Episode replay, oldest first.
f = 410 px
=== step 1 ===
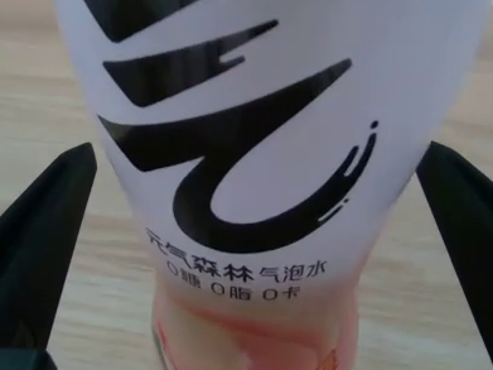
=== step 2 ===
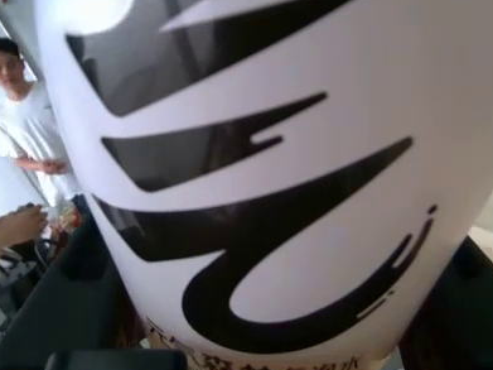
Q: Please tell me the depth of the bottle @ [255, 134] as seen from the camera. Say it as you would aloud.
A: Five centimetres
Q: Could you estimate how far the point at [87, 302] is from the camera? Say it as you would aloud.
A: Seven centimetres
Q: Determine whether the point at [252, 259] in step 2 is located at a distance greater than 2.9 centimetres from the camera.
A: Yes
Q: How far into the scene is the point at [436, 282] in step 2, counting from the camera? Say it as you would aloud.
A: Eight centimetres
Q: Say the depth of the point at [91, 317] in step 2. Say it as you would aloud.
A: Seven centimetres
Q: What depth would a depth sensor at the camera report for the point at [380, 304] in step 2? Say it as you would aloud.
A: Seven centimetres
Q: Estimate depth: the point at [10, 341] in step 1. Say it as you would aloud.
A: Seven centimetres
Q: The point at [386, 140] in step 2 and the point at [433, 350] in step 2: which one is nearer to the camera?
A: The point at [386, 140] in step 2
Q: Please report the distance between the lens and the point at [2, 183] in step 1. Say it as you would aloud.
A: Twenty-four centimetres
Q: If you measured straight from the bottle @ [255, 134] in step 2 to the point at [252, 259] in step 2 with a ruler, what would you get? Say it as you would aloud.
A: Two centimetres
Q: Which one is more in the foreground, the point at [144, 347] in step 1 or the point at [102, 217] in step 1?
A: The point at [144, 347] in step 1
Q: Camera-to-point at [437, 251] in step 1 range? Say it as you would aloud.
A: Twenty centimetres
